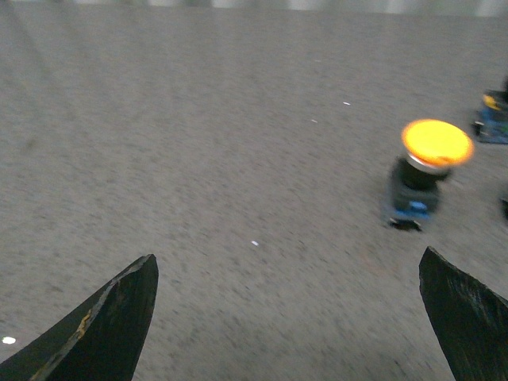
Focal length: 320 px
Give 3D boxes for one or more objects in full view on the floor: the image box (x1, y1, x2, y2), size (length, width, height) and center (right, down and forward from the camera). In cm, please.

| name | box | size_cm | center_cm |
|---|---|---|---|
| small blue black robot | [383, 154, 451, 230] | [3.8, 1.7, 6.2] | [11.3, 0.5, 23.0] |

